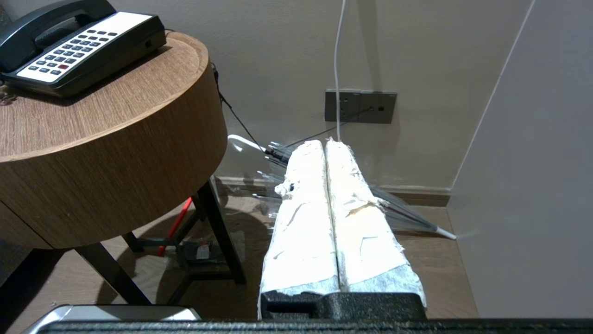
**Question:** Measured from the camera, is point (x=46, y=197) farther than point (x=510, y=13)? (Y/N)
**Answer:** N

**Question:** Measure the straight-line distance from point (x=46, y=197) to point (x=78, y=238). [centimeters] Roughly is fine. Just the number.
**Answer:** 8

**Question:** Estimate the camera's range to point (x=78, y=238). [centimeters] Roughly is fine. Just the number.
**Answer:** 39

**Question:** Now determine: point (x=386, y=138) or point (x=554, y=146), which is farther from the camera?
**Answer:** point (x=386, y=138)

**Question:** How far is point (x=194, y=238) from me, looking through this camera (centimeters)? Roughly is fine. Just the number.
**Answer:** 93

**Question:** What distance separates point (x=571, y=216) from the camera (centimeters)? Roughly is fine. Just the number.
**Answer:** 45

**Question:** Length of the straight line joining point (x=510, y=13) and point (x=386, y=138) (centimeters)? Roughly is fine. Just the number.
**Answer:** 38

